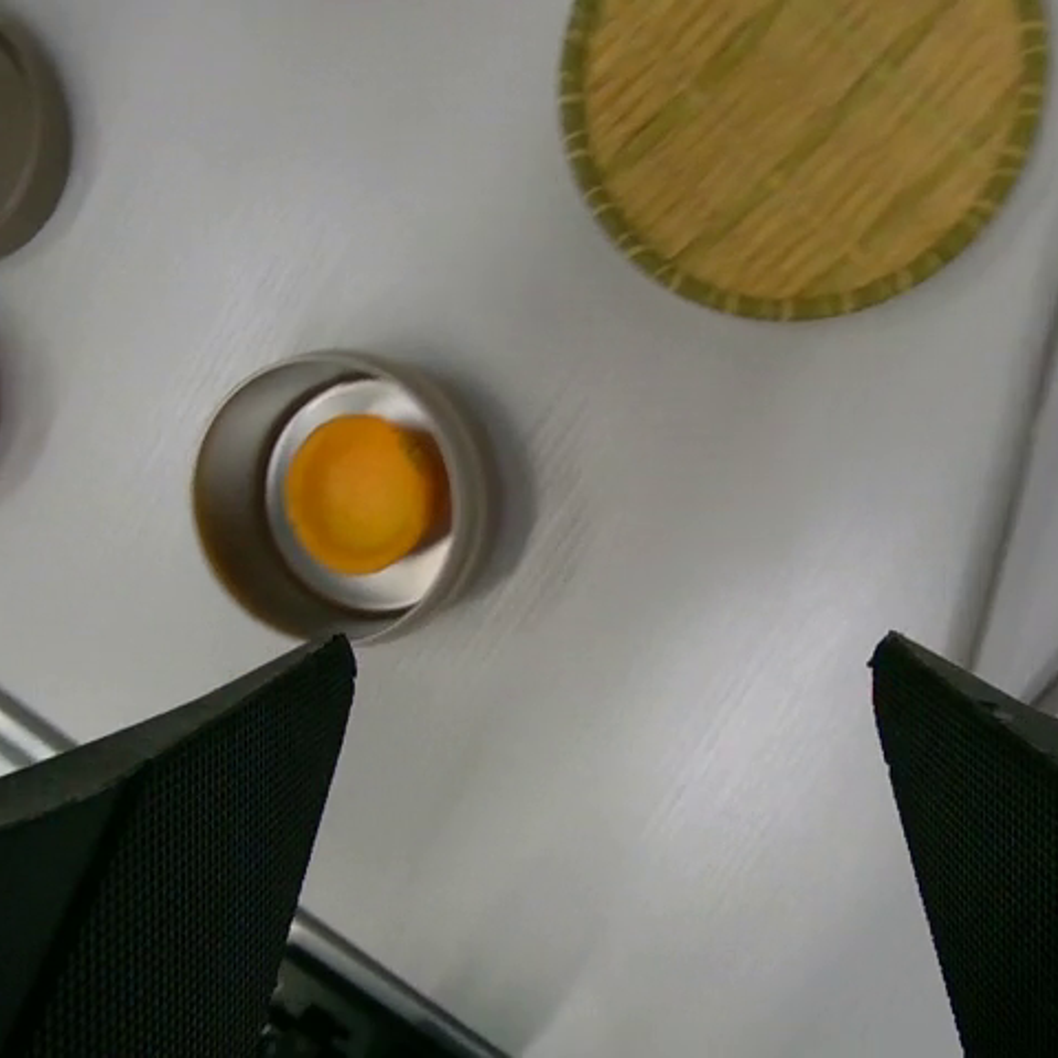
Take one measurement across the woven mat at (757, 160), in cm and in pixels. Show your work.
Real span ≈ 16.6 cm
Edge pixels: (571, 160), (1023, 160)
Span in pixels = 1023 - 571 = 452 px
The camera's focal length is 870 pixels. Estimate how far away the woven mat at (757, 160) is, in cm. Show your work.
Distance = focal length × real span / span in pixels = 870 × 16.6 / 452 = 32.0 cm
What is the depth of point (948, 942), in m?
0.117
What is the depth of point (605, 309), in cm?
35.3
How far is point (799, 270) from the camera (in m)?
0.327
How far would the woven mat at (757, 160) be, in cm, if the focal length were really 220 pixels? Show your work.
Distance = focal length × real span / span in pixels = 220 × 16.6 / 452 = 8.1 cm
